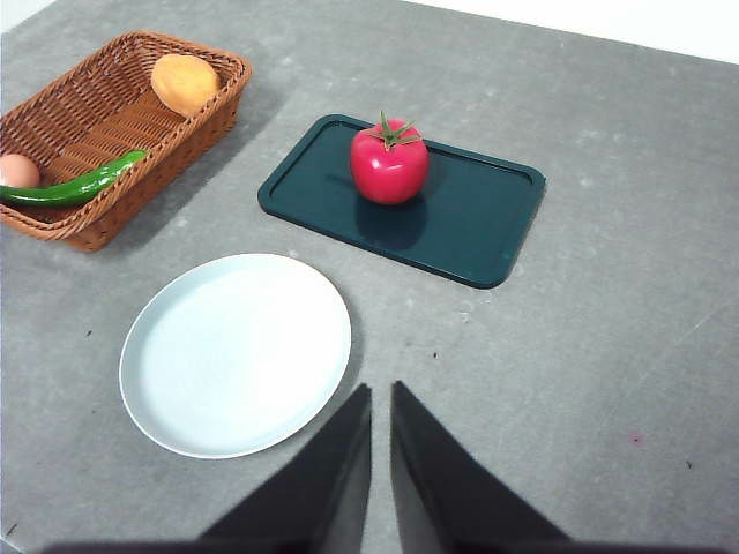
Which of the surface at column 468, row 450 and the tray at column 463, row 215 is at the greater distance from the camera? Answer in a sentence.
Of the two, the surface at column 468, row 450 and the tray at column 463, row 215, the farther is the tray at column 463, row 215.
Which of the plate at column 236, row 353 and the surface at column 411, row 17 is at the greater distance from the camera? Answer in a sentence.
Of the two, the plate at column 236, row 353 and the surface at column 411, row 17, the farther is the surface at column 411, row 17.
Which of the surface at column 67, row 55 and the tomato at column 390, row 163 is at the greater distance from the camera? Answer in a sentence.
Of the two, the surface at column 67, row 55 and the tomato at column 390, row 163, the farther is the surface at column 67, row 55.
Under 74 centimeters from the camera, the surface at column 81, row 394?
yep
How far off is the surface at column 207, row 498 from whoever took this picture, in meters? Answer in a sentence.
From the lens, the surface at column 207, row 498 is about 0.371 meters away.
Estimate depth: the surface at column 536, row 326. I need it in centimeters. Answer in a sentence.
From where the picture was taken, the surface at column 536, row 326 is about 44.0 centimeters away.
